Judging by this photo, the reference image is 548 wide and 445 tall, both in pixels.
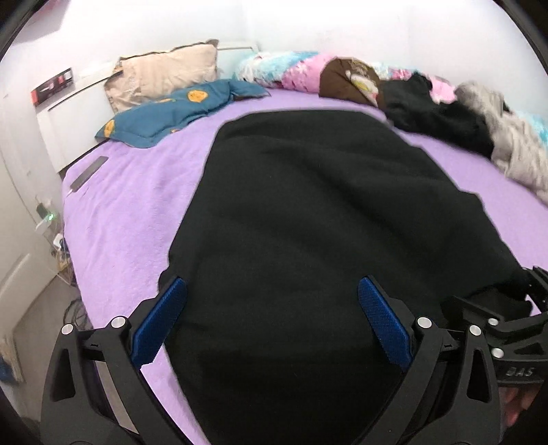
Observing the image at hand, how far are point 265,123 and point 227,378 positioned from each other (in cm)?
24.5

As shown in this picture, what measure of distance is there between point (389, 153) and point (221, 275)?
0.605 feet

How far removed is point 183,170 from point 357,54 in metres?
1.218

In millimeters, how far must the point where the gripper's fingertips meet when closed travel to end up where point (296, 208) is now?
47

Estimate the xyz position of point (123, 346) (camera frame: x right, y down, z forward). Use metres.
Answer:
(-0.049, 0.042, 0.048)

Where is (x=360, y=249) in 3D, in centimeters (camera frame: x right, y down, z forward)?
(5.8, 1.8, 12.6)

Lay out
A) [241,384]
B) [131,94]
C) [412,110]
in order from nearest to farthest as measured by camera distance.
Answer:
[241,384]
[412,110]
[131,94]

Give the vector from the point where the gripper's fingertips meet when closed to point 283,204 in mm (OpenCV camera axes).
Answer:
(9, -46, 9)

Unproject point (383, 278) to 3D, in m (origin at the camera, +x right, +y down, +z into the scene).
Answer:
(0.071, 0.035, 0.116)

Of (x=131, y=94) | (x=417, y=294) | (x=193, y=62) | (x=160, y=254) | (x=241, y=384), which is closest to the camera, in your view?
(x=241, y=384)

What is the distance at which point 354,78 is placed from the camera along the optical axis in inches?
25.73

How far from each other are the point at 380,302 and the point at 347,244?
0.051 meters

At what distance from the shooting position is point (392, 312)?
0.235ft

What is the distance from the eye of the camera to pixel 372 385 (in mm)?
76

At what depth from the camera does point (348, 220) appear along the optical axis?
0.137 metres

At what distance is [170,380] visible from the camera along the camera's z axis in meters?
0.126

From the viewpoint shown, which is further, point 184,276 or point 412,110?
point 412,110

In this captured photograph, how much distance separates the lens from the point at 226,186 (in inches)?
5.99

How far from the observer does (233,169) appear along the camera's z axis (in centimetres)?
16.4

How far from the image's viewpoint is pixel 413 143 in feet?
1.289

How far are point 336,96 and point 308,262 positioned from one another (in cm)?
83.8

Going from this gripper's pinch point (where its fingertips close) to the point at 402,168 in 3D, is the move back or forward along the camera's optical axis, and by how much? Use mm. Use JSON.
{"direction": "forward", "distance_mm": 32}

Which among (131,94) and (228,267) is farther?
(131,94)

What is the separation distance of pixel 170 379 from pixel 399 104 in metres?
0.764

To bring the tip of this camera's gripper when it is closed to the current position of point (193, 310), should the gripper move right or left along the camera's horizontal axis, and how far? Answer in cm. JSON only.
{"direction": "left", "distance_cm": 4.1}

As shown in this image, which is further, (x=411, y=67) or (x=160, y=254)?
(x=411, y=67)

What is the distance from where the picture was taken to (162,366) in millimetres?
134
